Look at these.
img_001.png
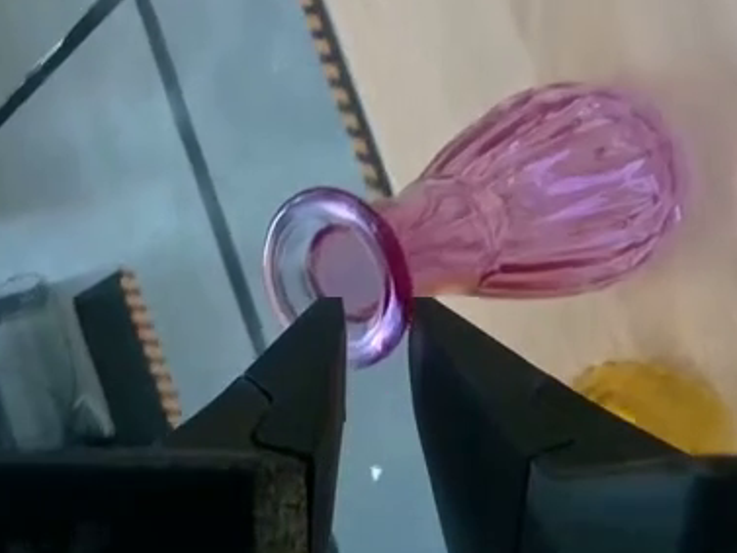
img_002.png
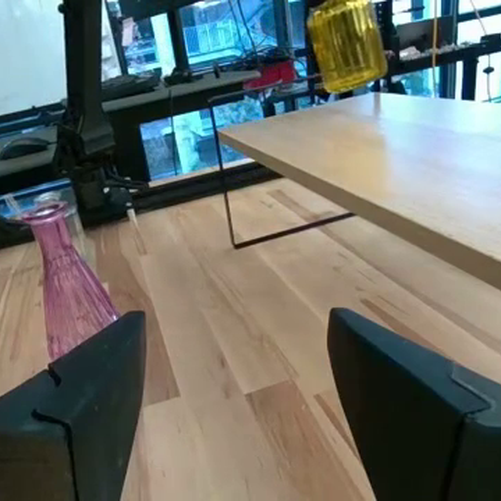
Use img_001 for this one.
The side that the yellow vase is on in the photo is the right.
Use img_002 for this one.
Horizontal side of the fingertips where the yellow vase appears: right
